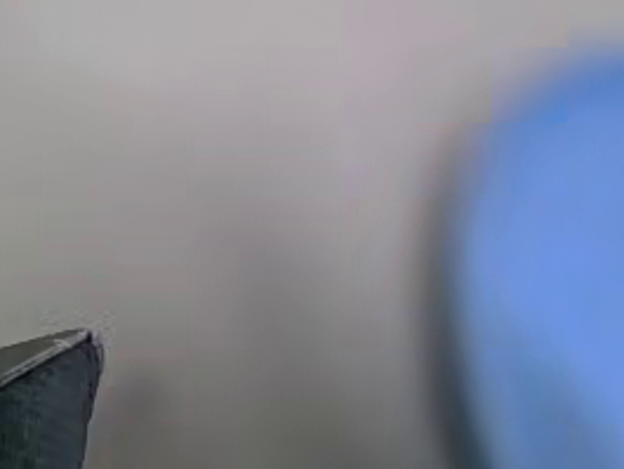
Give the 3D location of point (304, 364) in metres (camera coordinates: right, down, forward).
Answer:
(-0.001, 0.022, 0.157)

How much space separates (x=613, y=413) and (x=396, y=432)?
0.046 m

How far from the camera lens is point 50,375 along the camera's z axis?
87 mm

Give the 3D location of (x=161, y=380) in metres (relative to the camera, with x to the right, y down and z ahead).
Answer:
(-0.023, 0.022, 0.142)

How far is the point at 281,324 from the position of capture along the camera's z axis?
16.0 centimetres

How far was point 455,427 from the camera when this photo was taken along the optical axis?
0.161 metres

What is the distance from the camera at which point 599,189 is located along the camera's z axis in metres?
0.218

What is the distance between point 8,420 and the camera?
7.7 centimetres

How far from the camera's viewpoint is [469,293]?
6.94 inches

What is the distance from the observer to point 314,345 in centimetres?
16.0

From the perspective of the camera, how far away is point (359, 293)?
0.171m

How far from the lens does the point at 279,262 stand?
0.168 m

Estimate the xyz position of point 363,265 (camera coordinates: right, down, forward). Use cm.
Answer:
(1.0, 0.6, 17.5)
